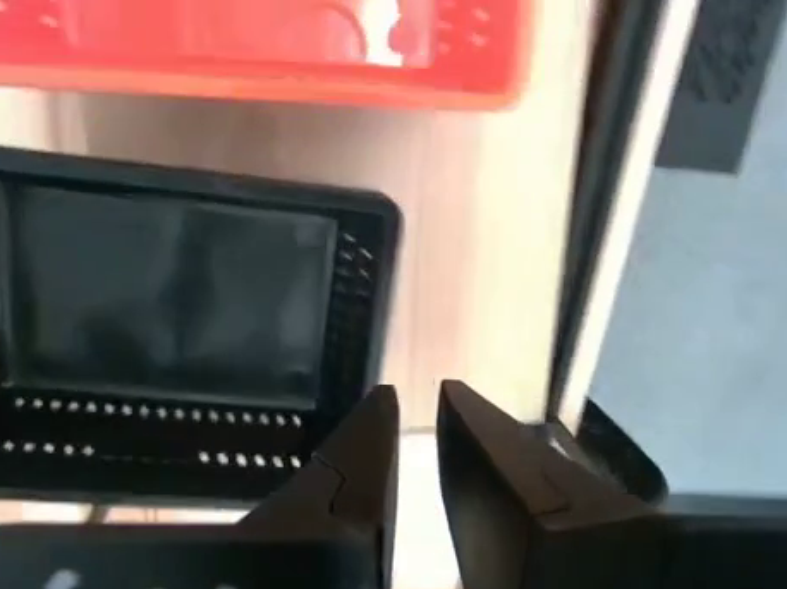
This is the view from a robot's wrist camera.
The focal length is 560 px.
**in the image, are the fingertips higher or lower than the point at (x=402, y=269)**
Lower.

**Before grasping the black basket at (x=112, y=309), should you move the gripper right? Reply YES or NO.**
NO.

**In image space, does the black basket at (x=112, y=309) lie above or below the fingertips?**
Above.

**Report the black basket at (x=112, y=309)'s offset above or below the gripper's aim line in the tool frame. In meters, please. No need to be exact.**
0.03 down

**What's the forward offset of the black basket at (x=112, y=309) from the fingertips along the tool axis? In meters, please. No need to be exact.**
0.15

